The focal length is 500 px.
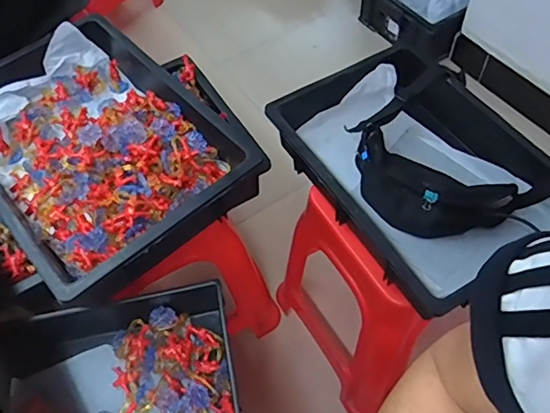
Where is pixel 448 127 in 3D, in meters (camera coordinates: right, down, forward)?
(0.317, -0.144, 0.927)

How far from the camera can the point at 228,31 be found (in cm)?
207.1

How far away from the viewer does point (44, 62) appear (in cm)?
88.7

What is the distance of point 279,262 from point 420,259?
73.6 centimetres

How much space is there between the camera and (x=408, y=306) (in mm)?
768

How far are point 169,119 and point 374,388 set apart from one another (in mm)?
659

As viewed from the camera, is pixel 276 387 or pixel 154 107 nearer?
pixel 154 107

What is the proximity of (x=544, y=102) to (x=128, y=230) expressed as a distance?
1.40 m

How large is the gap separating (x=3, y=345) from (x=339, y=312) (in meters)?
0.77

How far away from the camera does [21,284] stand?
730 millimetres

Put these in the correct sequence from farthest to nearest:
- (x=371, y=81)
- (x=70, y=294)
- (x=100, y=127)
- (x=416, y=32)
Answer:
(x=416, y=32)
(x=371, y=81)
(x=100, y=127)
(x=70, y=294)

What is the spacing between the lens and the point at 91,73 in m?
0.91

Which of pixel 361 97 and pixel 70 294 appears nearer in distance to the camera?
pixel 70 294

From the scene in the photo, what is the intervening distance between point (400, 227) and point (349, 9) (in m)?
1.50

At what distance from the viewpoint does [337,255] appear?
0.88 meters

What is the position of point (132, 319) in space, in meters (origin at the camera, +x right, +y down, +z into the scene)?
(-0.217, 0.172, 0.762)

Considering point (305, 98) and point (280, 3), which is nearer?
point (305, 98)

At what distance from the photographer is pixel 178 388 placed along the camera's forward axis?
688 millimetres

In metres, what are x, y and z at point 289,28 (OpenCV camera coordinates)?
(0.060, -0.717, 2.056)

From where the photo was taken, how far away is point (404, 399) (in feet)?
1.13

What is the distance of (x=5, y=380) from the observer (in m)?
0.69

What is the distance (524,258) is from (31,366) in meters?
0.71

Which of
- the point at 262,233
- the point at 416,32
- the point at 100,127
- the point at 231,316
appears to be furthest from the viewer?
the point at 416,32
